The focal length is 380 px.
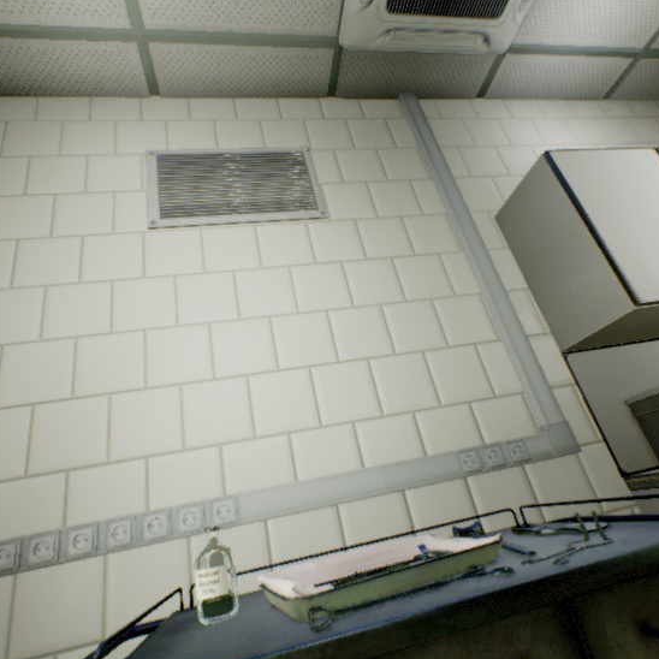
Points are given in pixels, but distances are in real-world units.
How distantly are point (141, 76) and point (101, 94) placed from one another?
0.80 ft

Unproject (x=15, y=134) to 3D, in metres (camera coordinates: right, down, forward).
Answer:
(-1.54, -0.95, 1.87)

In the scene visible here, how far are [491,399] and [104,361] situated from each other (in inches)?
61.0

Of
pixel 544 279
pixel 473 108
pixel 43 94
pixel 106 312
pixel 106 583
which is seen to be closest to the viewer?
pixel 106 583

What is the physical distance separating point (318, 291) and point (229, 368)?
524 mm

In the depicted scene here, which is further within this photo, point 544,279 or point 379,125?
point 379,125

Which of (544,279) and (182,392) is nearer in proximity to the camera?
(182,392)

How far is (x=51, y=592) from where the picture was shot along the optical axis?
3.58ft

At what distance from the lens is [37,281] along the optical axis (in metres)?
1.54

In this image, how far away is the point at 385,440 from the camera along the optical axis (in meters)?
1.46

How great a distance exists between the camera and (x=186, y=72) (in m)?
2.07

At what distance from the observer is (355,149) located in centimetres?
220

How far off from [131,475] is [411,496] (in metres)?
0.98

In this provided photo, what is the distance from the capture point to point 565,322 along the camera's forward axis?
5.69 ft

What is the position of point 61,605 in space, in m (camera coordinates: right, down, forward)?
(-0.79, 0.81, 1.08)

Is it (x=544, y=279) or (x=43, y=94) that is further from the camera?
(x=43, y=94)

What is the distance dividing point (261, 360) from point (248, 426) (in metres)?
0.27

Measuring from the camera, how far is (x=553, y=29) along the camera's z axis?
2.31 meters

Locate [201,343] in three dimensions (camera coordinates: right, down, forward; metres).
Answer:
(-0.51, 0.06, 1.53)

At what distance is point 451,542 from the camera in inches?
36.8

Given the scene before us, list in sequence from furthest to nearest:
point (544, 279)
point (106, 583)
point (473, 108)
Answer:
point (473, 108) > point (544, 279) > point (106, 583)

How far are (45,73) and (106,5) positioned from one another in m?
0.49

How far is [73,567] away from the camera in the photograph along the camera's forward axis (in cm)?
113
